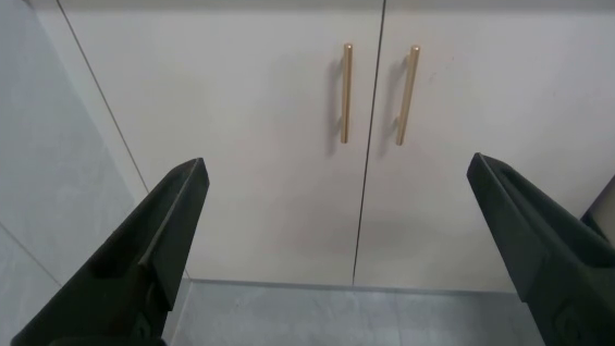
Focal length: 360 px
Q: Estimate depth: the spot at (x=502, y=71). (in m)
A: 0.440 m from the camera.
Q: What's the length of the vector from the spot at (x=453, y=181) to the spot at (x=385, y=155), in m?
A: My estimate is 0.128 m.
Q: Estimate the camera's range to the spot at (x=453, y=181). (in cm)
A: It's about 57.4 cm away.
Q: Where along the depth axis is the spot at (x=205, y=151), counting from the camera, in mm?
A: Looks like 559 mm.
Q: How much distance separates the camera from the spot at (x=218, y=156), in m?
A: Close to 0.563 m.
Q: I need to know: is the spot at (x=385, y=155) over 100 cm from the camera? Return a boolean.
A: false
